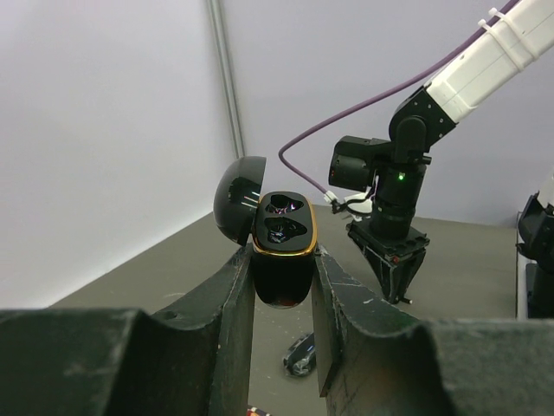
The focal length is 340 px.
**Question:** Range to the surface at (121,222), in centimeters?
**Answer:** 75.1

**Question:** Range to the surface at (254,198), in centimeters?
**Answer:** 11.1

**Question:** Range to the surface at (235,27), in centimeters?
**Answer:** 89.4

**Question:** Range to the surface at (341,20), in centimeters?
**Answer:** 74.7

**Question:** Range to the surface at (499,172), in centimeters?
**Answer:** 69.8

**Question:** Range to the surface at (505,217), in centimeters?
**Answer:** 72.6

